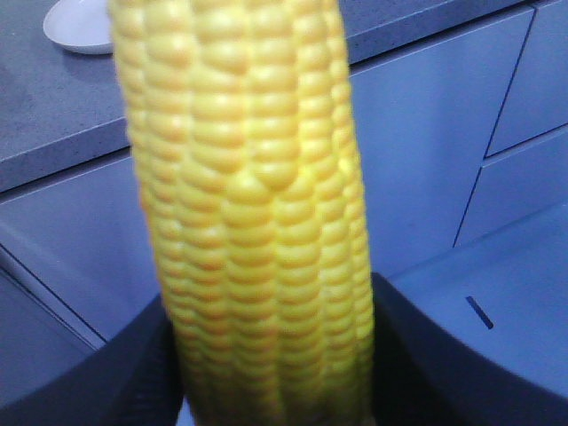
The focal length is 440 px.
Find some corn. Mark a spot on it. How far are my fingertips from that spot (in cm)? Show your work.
Where the fingertips would meet: pixel (273, 307), depth ≈ 12.0 cm
Corn: pixel (235, 86), depth ≈ 6.8 cm
Forward = object depth - fingertip depth = 6.8 - 12.0 = -5.2 cm
Right of the fingertips ≈ -0.6 cm
Down from the fingertips ≈ -4.8 cm
Total distance = √(forward² + right² + down²) = √((-5.2)² + (-0.6)² + (-4.8)²) = 7.1 cm
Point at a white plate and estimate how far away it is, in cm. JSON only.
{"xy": [75, 24], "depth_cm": 61.3}
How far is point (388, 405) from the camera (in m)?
0.067
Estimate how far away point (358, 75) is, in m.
0.586
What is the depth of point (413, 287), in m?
1.157
